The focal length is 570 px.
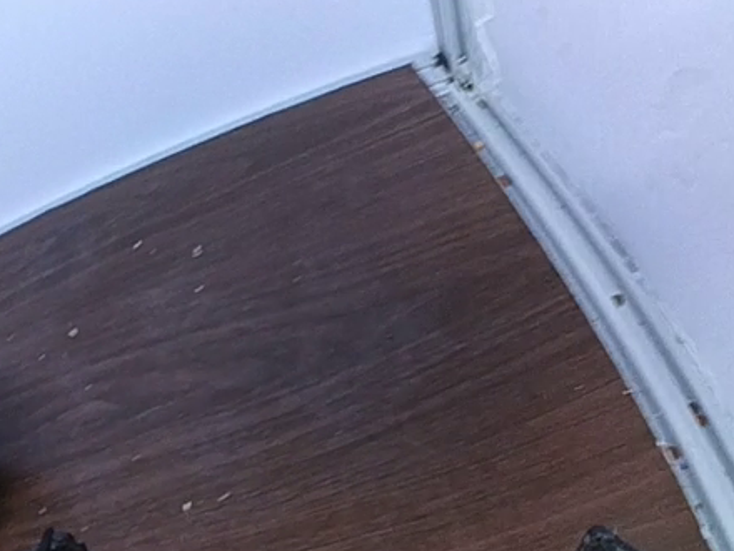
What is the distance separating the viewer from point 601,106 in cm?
31.8

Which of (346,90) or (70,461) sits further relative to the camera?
(346,90)

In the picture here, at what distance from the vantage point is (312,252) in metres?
0.380

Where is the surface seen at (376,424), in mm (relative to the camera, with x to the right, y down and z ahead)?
(5, 80, 298)

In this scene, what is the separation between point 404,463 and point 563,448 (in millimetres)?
82

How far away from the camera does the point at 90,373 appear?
0.355 meters

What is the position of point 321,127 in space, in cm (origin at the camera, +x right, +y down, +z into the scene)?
(-3.7, -12.3, 46.1)

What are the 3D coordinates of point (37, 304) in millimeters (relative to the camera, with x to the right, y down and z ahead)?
(-267, 25, 406)

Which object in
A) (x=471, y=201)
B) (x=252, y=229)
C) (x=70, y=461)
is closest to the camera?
(x=70, y=461)

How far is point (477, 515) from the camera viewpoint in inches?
10.13

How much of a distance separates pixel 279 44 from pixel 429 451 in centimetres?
36.0

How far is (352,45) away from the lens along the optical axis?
48.5 centimetres

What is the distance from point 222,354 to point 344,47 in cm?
30.0

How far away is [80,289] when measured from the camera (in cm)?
40.5

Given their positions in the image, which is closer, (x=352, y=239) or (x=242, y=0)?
(x=352, y=239)

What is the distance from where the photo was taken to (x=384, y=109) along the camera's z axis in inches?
18.05

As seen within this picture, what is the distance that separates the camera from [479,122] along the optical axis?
0.430 metres

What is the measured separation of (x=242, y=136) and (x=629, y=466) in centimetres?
39.6

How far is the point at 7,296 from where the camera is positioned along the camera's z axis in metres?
0.421

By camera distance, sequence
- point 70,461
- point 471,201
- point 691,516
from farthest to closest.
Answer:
point 471,201
point 70,461
point 691,516

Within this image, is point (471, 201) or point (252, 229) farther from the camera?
point (252, 229)

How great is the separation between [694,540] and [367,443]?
0.178 meters

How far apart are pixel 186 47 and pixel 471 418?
37.1 cm
